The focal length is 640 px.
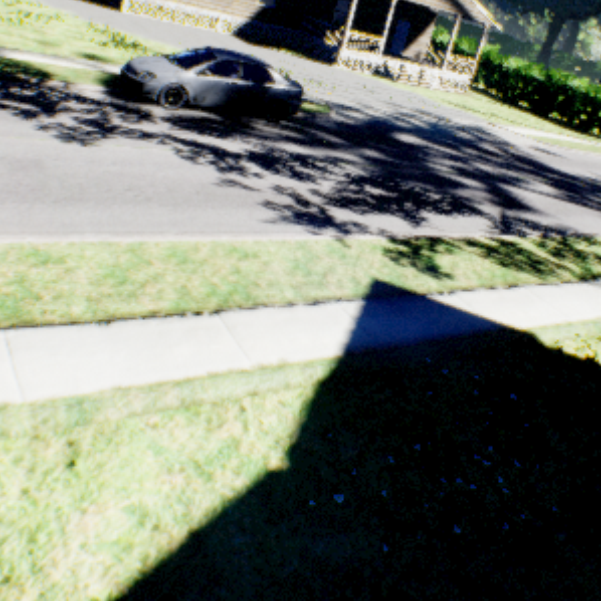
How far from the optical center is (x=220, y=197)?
11.9 m

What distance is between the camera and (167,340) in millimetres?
7472

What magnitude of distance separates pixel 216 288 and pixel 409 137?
14.2 metres

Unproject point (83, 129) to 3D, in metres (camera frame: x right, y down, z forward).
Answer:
(-4.44, -3.61, 13.63)

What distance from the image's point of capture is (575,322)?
1028 centimetres

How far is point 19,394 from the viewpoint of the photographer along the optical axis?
20.6ft

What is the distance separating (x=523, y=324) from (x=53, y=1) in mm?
28572

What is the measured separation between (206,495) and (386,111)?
69.7ft

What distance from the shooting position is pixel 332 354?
7915 millimetres

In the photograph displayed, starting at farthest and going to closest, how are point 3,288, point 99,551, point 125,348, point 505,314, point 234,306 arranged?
point 505,314, point 234,306, point 3,288, point 125,348, point 99,551

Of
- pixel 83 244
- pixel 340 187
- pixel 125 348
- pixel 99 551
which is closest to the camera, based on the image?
pixel 99 551

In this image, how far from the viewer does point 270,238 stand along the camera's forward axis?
10551 millimetres

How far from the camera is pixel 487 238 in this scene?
43.0 ft

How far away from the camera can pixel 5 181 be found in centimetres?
1045

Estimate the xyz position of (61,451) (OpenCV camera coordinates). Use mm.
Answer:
(-1920, 1170, 5955)

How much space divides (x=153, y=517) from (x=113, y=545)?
14.2 inches

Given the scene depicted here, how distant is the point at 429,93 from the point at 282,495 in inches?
1234

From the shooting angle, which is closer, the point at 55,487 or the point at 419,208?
the point at 55,487

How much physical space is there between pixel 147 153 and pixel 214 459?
28.1ft

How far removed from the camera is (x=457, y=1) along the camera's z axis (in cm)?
3460

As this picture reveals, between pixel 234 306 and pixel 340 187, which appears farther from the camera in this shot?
pixel 340 187

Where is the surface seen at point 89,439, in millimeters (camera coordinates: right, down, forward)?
(-1755, 1116, 6131)
